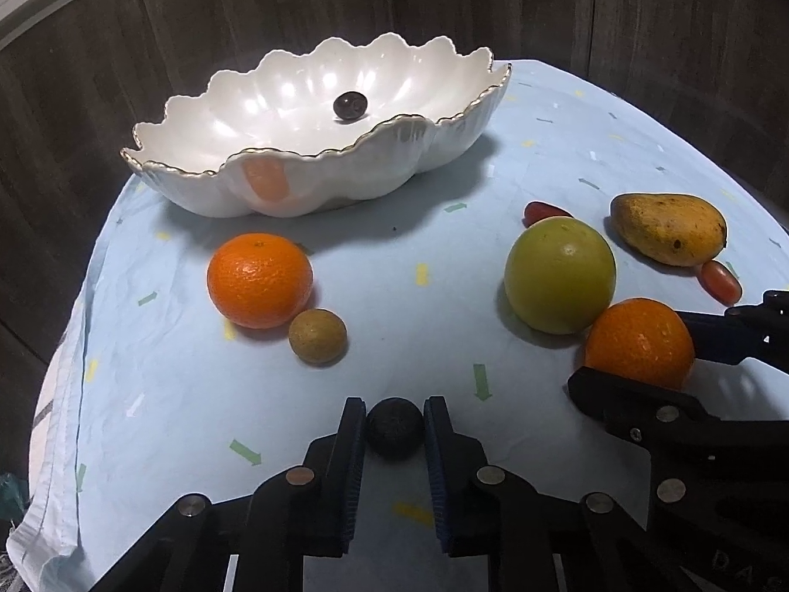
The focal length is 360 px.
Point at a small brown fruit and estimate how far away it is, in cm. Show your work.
Pixel: (317, 337)
Edge pixels: (315, 307), (319, 366)
Apparent span = √((319 - 315)² + (366 - 307)²) = 59 px
True span ≈ 2.4 cm
Depth = focal length · true span / apparent span = 360 · 2.4 / 59 = 14.6 cm
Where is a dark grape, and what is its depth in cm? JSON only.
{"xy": [351, 105], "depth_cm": 26.3}
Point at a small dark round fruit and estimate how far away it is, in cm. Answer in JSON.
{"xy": [393, 428], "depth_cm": 11.6}
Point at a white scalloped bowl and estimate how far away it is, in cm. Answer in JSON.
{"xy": [339, 177], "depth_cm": 15.6}
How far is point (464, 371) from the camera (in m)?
0.138
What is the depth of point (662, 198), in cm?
15.2
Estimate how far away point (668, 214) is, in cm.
14.4
